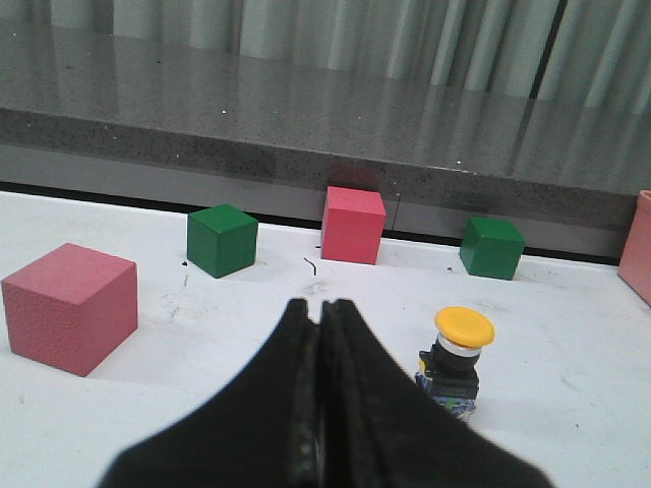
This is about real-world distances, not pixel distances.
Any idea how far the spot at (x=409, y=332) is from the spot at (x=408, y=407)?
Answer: 368 millimetres
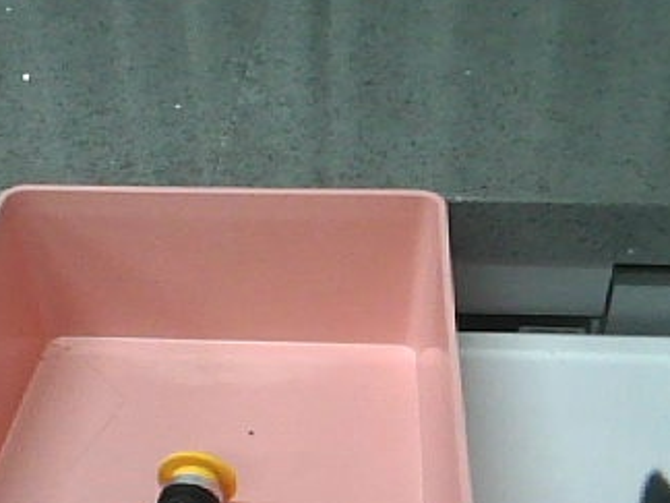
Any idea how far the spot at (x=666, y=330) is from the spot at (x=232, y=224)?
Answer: 265 millimetres
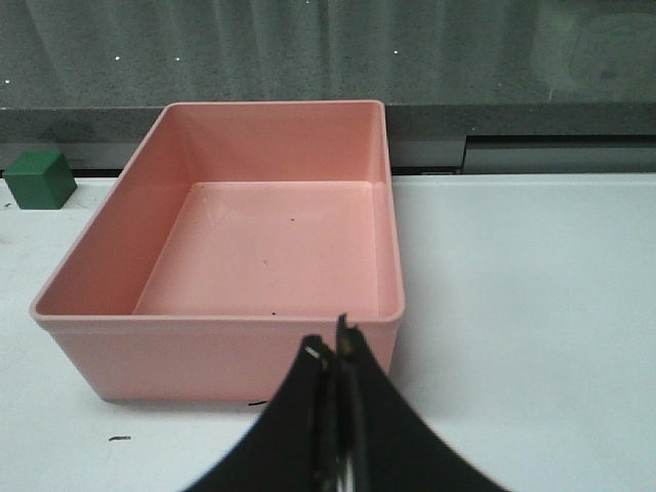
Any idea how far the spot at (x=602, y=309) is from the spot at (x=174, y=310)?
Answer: 373 millimetres
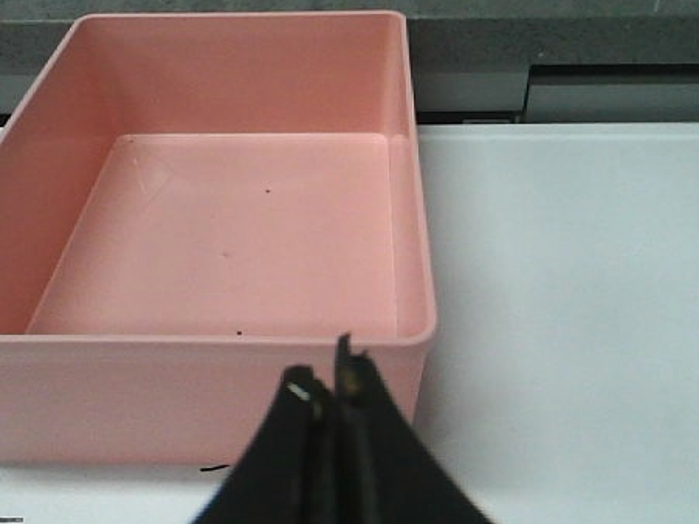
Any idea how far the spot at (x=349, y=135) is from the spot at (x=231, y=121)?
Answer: 94 millimetres
